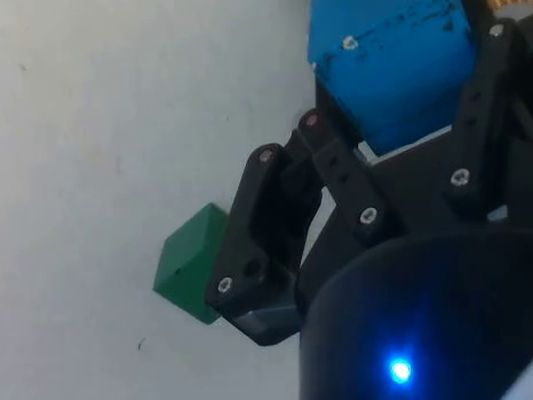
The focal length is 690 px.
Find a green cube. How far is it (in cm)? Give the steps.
Location: (190, 250)
Endpoints: (185, 311), (193, 216)
Span in the image = √((193 − 185)² + (311 − 216)²) = 95 px
True span ≈ 6.4 cm
Depth = focal length × true span / span in the image = 690 × 6.4 / 95 = 46.5 cm
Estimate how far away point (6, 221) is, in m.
0.49
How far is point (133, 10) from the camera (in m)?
0.41
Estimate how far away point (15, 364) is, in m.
0.56
